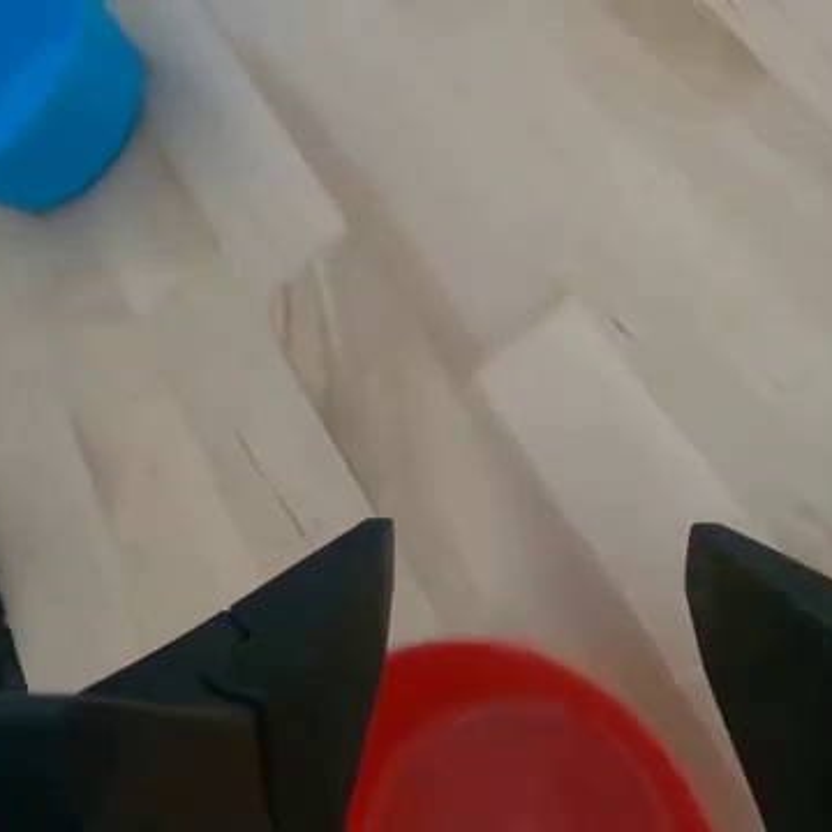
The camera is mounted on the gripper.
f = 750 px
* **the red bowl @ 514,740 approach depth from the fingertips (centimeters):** 7.1
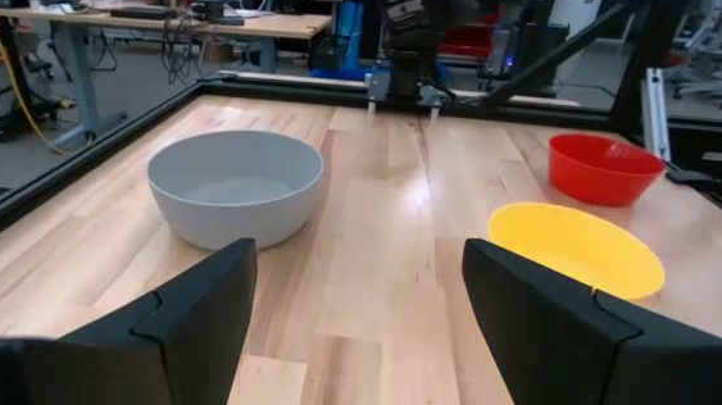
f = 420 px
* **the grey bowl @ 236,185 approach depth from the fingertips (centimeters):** 32.4
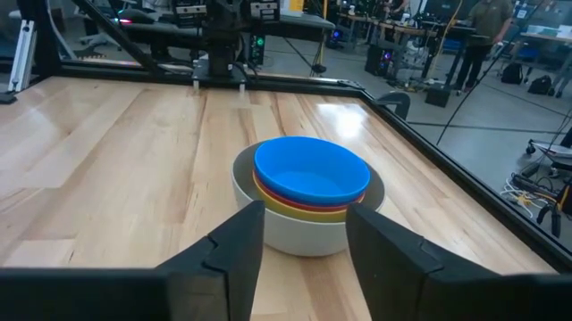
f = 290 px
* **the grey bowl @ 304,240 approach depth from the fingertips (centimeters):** 12.0
